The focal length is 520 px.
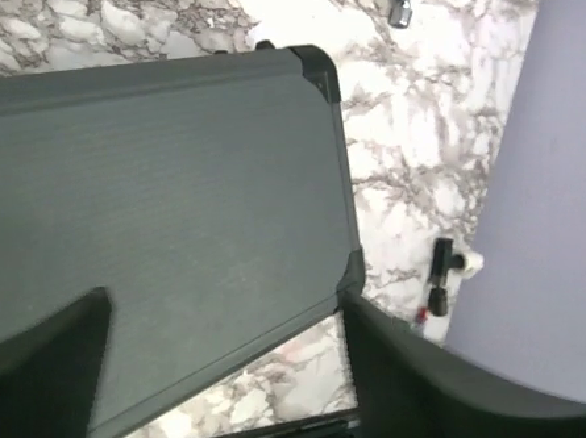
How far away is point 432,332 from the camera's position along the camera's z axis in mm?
895

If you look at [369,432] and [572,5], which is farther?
[572,5]

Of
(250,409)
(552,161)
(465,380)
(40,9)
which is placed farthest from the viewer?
(552,161)

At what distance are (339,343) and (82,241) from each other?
18.90 inches

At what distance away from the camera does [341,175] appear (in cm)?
42.7

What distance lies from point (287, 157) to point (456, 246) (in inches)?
22.85

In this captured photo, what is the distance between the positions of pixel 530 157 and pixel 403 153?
0.34 metres

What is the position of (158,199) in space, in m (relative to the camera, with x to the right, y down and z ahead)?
(-0.079, -0.012, 0.300)

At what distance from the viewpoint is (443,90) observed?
29.25 inches

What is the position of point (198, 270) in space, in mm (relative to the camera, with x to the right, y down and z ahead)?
(-60, 32, 321)

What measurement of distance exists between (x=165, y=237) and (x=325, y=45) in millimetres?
330

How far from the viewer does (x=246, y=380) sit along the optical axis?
57.0cm

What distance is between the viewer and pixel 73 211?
26.8 cm

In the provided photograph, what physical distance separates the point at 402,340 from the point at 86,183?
8.82 inches

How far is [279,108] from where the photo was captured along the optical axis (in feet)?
1.23

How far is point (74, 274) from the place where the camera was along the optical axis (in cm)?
26.6

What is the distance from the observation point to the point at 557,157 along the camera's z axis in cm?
89.6

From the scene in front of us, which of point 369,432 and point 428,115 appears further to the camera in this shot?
point 428,115

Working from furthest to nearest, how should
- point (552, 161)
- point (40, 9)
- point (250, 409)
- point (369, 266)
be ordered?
point (552, 161), point (369, 266), point (250, 409), point (40, 9)

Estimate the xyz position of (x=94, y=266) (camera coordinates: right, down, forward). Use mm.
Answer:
(-109, 26, 274)

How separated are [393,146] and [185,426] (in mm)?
423

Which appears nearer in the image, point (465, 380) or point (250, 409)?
point (465, 380)

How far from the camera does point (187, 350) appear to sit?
1.055ft
